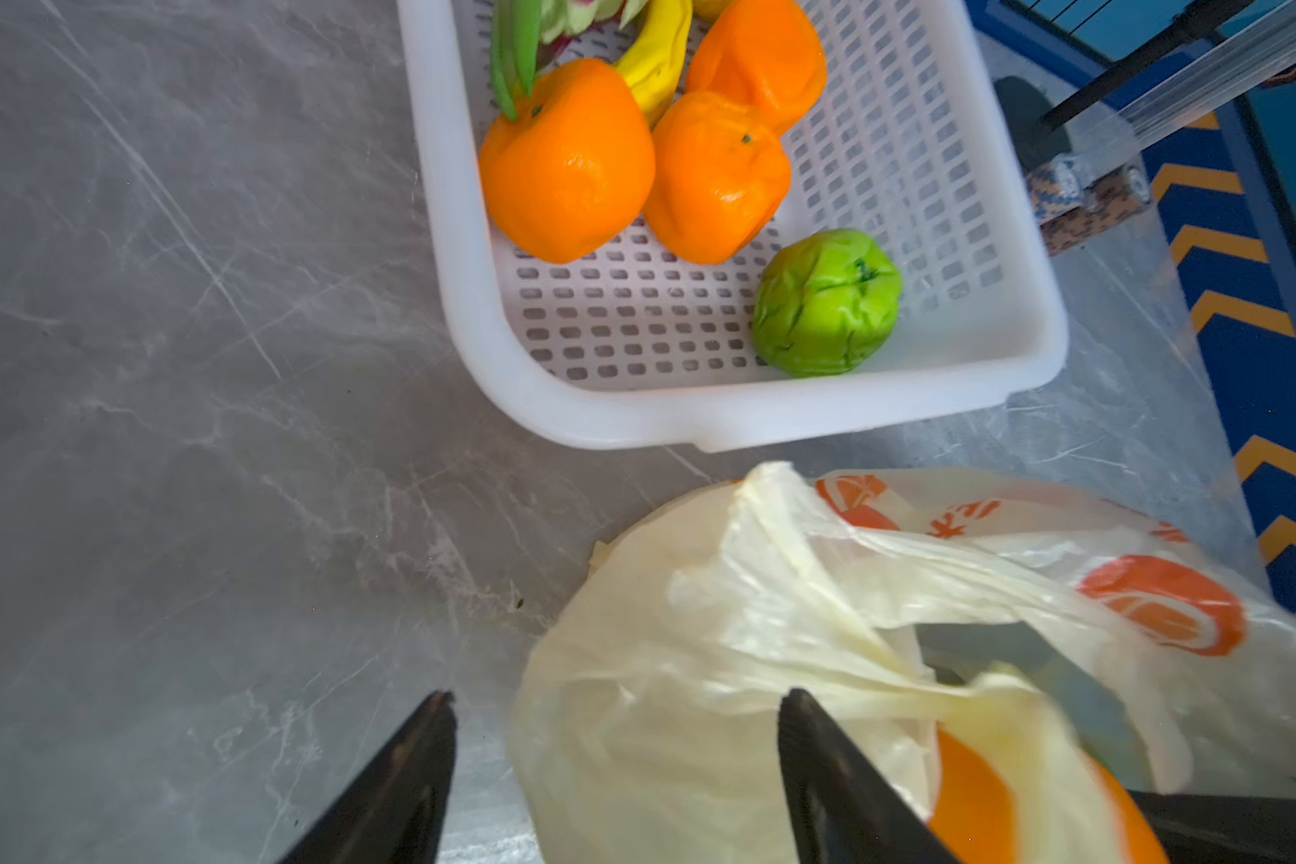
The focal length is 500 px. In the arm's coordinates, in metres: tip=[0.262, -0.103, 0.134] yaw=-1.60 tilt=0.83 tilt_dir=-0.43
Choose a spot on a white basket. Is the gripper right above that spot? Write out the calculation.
White basket: at (604, 346)
Spot straight below the gripper: (498, 654)
Offset right in the picture ≈ 0.040 m
Offset up in the picture ≈ 0.129 m
Picture right, in the arm's axes = (cos(yaw), sin(yaw)) = (cos(-1.60), sin(-1.60)) = (-0.029, -1.000)
Picture up, in the arm's axes = (-sin(yaw), cos(yaw)) = (1.000, -0.029)
Move = offset right × picture right + offset up × picture up = 0.040 × (-0.029, -1.000) + 0.129 × (1.000, -0.029) = (0.128, -0.044) m
Target = tip + move = (0.262, -0.103) + (0.128, -0.044) = (0.390, -0.147) m
Length of the move = √(0.128² + (-0.044)²) = 0.135 m
Lined up (within 0.02 m)? 0.135 ≥ 0.02, so no
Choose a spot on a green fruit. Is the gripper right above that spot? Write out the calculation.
Green fruit: at (832, 285)
Spot straight below the gripper: (498, 654)
Offset right in the picture ≈ 0.128 m
Offset up in the picture ≈ 0.147 m
Picture right, in the arm's axes = (cos(yaw), sin(yaw)) = (cos(-1.60), sin(-1.60)) = (-0.029, -1.000)
Picture up, in the arm's axes = (-sin(yaw), cos(yaw)) = (1.000, -0.029)
Move = offset right × picture right + offset up × picture up = 0.128 × (-0.029, -1.000) + 0.147 × (1.000, -0.029) = (0.143, -0.132) m
Target = tip + move = (0.262, -0.103) + (0.143, -0.132) = (0.405, -0.235) m
Length of the move = √(0.143² + (-0.132)²) = 0.195 m
Lined up (within 0.02 m)? 0.195 ≥ 0.02, so no
